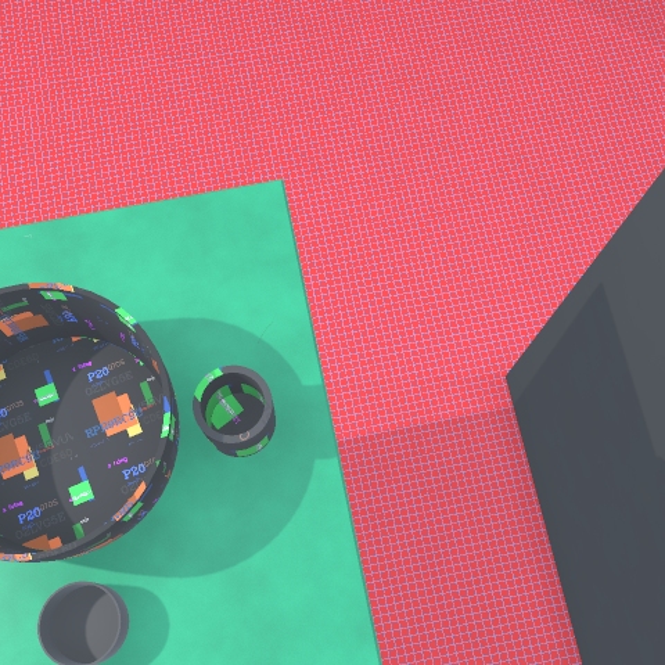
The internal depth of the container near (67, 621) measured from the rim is 0.023 m.
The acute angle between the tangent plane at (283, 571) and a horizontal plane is 0 deg.
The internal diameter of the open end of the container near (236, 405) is 0.039 m.
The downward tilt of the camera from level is 72 deg.
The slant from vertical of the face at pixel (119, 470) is 90 deg.
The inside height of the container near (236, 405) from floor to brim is 0.050 m.
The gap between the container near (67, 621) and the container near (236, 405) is 0.106 m.
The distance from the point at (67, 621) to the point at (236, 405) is 0.168 m.
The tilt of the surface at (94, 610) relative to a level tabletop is 0 deg.
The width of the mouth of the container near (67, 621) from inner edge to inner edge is 0.046 m.
